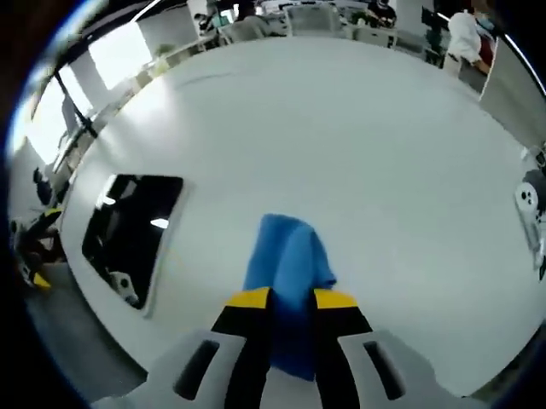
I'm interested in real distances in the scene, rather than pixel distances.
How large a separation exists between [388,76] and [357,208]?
0.40 metres

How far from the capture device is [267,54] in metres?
0.41

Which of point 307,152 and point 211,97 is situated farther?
point 211,97

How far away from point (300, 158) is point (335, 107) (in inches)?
4.66

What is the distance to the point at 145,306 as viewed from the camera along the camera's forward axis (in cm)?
11.6

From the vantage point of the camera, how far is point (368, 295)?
118mm

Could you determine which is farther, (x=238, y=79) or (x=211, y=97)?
(x=238, y=79)

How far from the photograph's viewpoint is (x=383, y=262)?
128 mm

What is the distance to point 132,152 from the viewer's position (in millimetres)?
244

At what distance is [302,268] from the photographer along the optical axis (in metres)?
0.11

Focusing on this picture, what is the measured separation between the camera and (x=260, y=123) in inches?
8.62

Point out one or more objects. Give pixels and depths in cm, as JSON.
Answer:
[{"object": "blue cleaning cloth", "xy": [286, 268], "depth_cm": 11.1}]

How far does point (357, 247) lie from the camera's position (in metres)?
0.14

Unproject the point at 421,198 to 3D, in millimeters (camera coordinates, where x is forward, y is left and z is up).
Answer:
(149, -147, 11)

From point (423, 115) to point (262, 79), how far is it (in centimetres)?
31.8

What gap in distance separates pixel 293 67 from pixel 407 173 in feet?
1.12

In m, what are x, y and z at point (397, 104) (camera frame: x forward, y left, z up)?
(0.229, -0.200, 0.182)

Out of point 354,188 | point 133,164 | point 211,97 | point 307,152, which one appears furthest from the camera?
point 211,97
